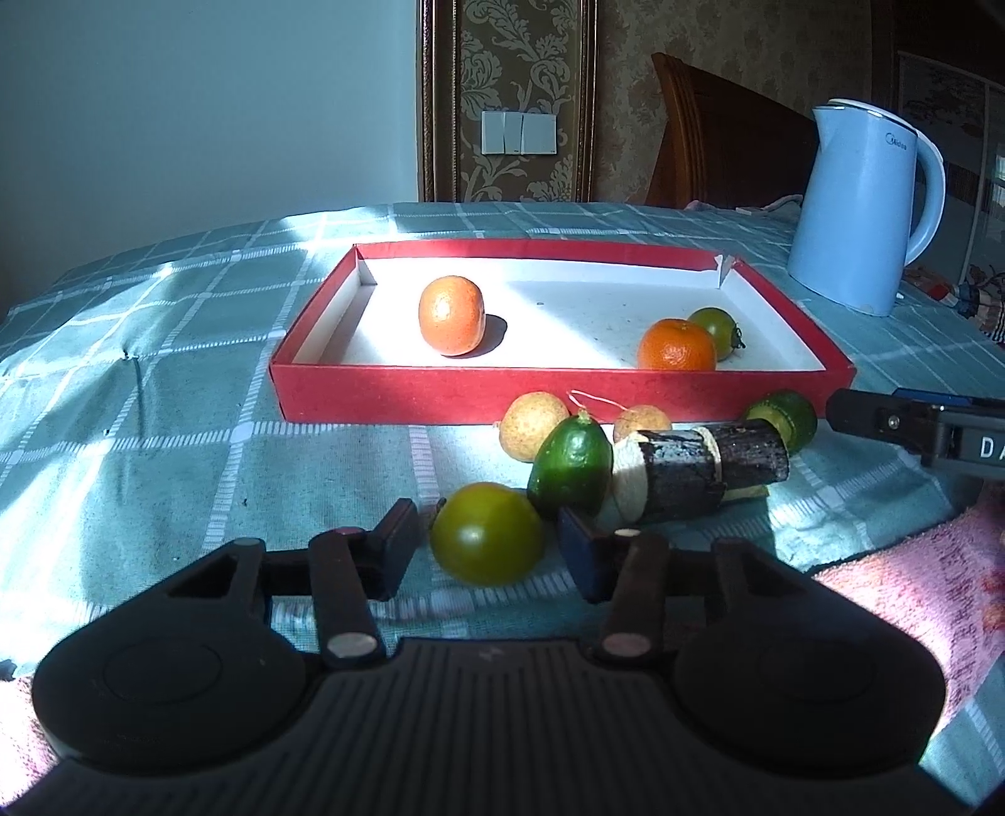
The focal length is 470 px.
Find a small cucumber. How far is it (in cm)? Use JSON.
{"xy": [571, 465], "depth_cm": 16.3}
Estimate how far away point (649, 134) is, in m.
1.034
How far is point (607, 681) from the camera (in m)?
0.052
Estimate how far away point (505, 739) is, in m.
0.043
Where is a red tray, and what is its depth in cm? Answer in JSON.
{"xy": [504, 395], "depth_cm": 20.5}
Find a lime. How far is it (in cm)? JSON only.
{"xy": [782, 420], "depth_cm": 18.1}
